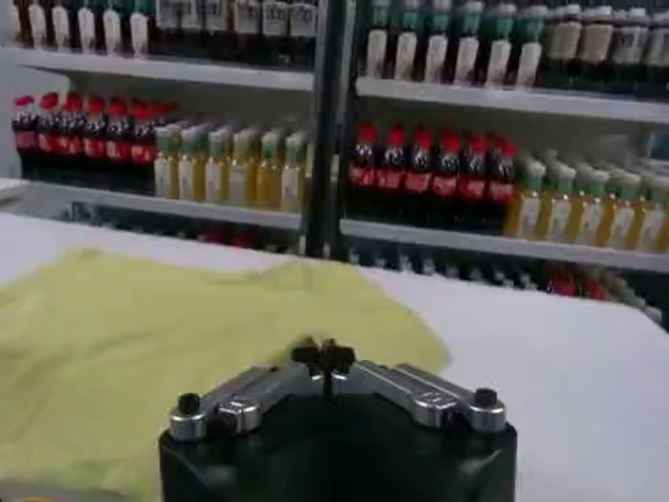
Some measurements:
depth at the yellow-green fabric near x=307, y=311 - 54.8 centimeters
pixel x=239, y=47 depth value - 117.9 centimeters
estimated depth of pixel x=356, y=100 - 114.0 centimeters
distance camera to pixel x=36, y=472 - 28.2 centimeters
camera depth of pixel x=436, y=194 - 119.1 centimeters
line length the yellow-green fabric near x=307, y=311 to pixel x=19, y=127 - 117.9 centimeters
